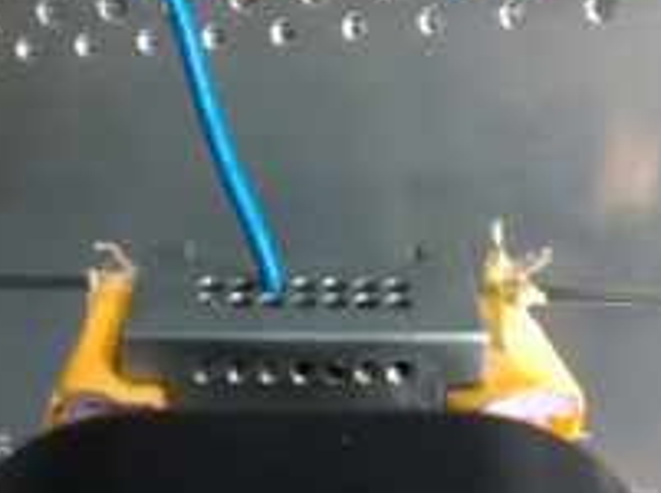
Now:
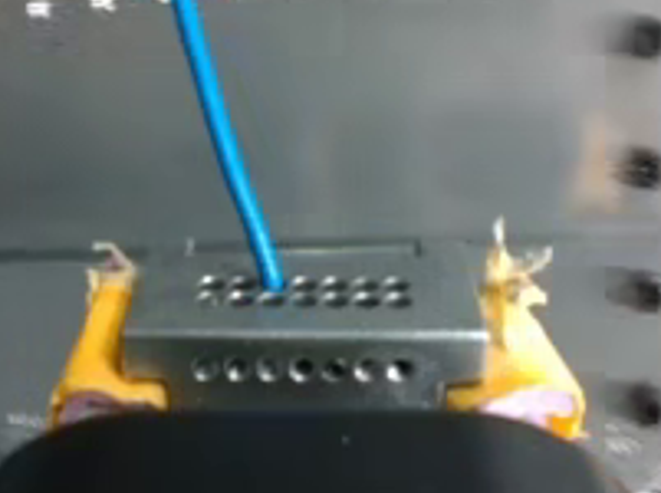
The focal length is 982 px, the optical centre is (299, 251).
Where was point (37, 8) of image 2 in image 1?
[280, 31]
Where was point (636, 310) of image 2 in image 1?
out of view
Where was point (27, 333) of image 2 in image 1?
hidden
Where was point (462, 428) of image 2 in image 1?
on the gripper
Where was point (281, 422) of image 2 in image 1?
on the gripper
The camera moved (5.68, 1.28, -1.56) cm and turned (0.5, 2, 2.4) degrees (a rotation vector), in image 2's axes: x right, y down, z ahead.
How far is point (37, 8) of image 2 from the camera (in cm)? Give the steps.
Same point in image 1: (280, 31)
Lens distortion: small
With the camera's turn undone = (280, 31) rotated by (-0.5, -2, -2.4) degrees = (237, 41)
Parallax in x = 237 - 37 = 200 px
Pixels from centre = 237 - 299 = -62 px
Depth = (focal length × move right - pixels from centre × move ahead) / parallax = (982 × 5.68 - (-62) × (-1.56)) / 200 = (5577.76 - 96.72) / 200 = 5481.04 / 200 = 27.4 cm
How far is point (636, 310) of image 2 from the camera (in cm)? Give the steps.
Same point in image 1: out of view, so can't triangulate
Depth by eye ≈ 24.6 cm
